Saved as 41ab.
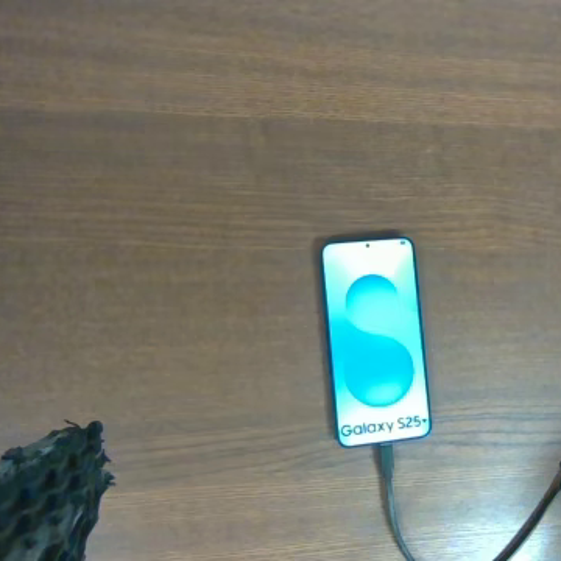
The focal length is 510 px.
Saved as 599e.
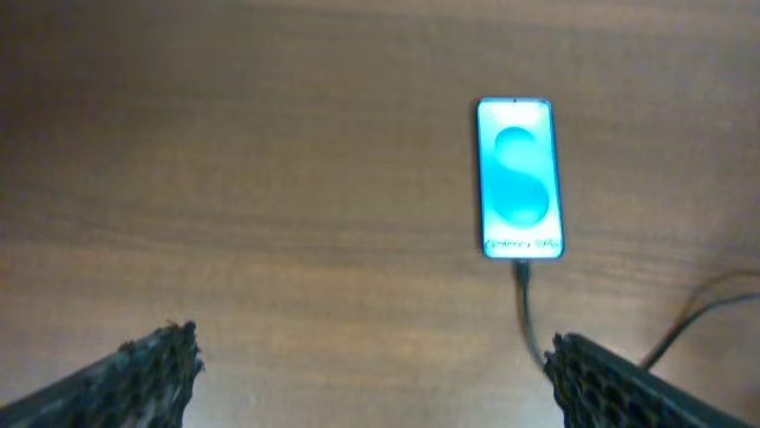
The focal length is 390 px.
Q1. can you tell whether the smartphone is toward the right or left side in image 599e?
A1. right

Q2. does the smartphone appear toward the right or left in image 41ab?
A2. right

